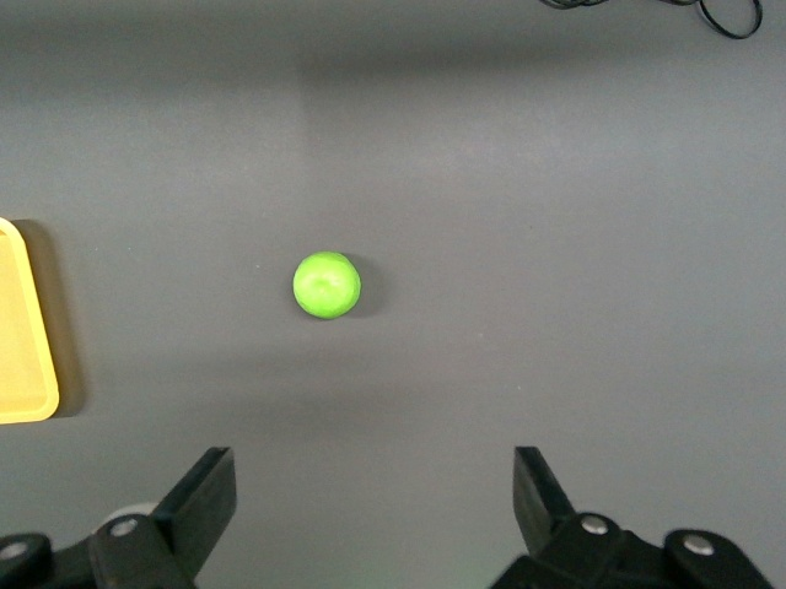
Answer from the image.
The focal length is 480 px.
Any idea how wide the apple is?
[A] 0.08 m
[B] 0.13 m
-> [A] 0.08 m
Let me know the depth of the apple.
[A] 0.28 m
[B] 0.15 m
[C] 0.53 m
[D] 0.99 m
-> [C] 0.53 m
